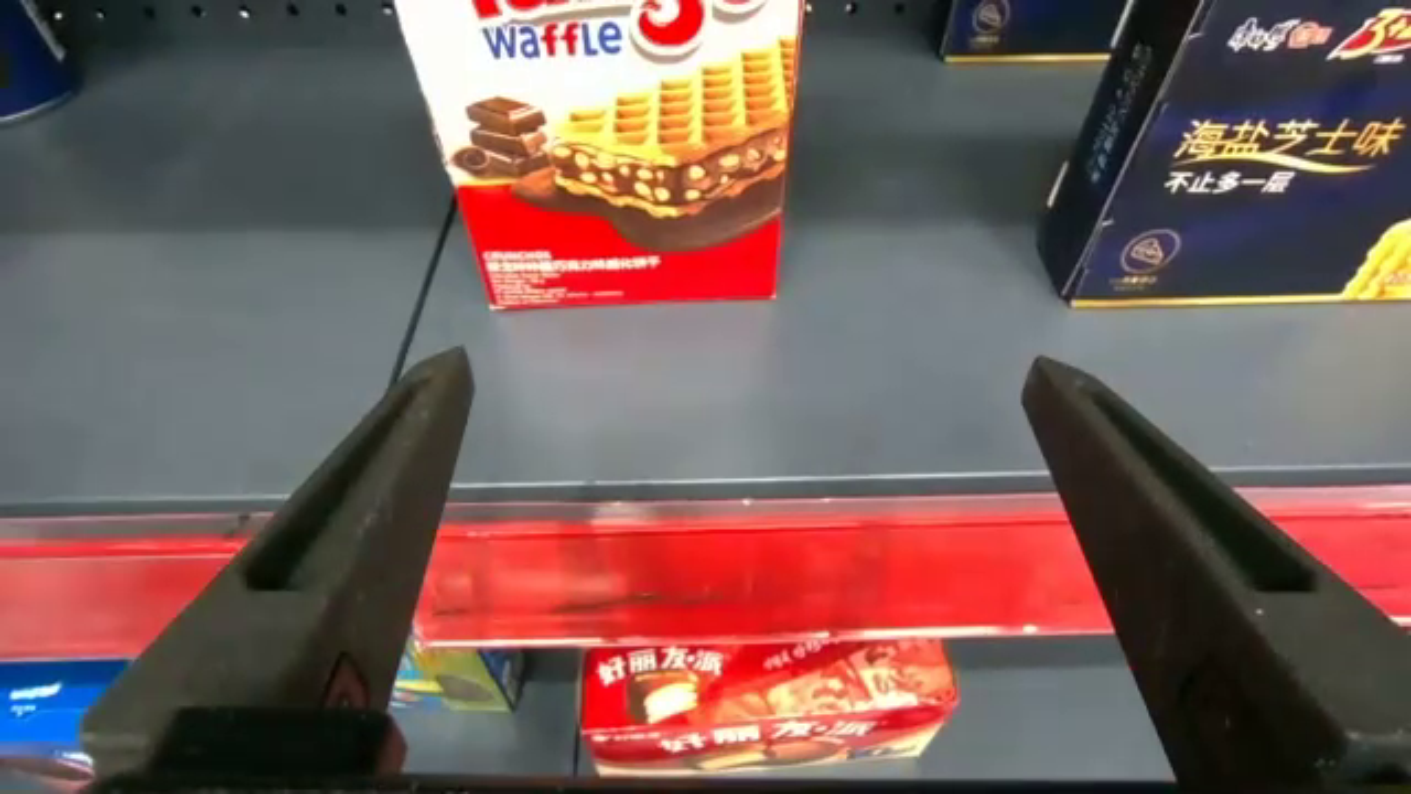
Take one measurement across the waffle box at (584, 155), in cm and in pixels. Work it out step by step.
True span ≈ 9.8 cm
Endpoints: (442, 155), (788, 155)
Span in pixels = 788 − 442 = 346 px
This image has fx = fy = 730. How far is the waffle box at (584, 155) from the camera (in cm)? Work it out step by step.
Distance from the camera = focal length × true span ÷ span in pixels = 730 × 9.8 ÷ 346 = 20.7 cm
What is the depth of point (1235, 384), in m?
0.223
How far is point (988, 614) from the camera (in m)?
0.206
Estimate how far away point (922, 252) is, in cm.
26.9
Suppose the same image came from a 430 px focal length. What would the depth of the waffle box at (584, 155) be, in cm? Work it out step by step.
Distance from the camera = focal length × true span ÷ span in pixels = 430 × 9.8 ÷ 346 = 12.2 cm
